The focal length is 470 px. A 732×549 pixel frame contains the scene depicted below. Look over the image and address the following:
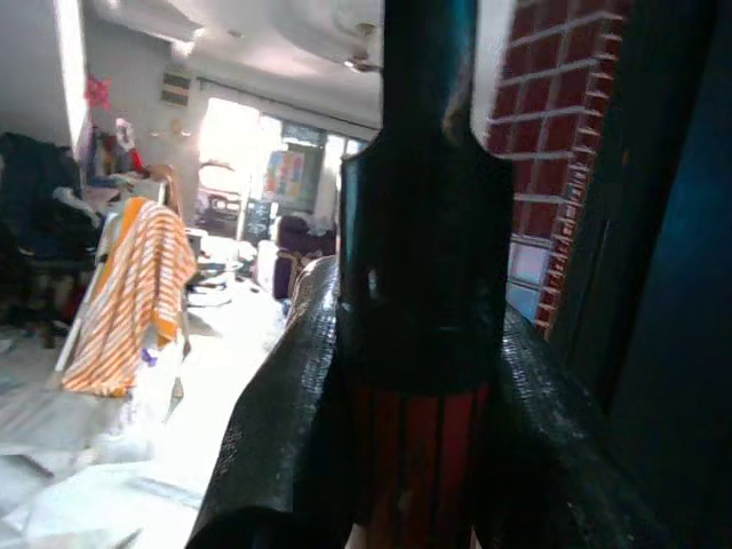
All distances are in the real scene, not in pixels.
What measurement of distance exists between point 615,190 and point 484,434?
528 mm

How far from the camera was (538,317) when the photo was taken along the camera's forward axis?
21.43 inches

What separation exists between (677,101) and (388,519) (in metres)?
0.567

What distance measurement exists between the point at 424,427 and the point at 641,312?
0.562 m

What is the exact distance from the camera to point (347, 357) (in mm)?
61

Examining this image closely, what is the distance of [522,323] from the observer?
69 mm

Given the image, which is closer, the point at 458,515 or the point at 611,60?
the point at 458,515

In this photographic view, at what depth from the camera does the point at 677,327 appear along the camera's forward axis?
528mm

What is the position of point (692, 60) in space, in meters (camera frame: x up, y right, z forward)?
(0.215, 0.329, 0.475)

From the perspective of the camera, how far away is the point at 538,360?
6.2 cm

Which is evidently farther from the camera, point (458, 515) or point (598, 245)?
point (598, 245)

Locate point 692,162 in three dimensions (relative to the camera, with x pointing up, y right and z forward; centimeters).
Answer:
(11.5, 34.2, 49.3)

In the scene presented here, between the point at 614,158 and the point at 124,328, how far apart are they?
2.081m

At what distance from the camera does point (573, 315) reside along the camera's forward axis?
0.534 meters

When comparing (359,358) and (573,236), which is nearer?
(359,358)

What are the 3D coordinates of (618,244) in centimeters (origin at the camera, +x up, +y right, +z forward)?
(3.1, 27.8, 52.0)

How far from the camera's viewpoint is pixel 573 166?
52.6 centimetres

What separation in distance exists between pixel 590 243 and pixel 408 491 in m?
0.526

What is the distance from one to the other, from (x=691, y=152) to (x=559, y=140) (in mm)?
132

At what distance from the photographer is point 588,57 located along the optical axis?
0.526m

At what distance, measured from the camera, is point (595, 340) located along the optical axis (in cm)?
53.9
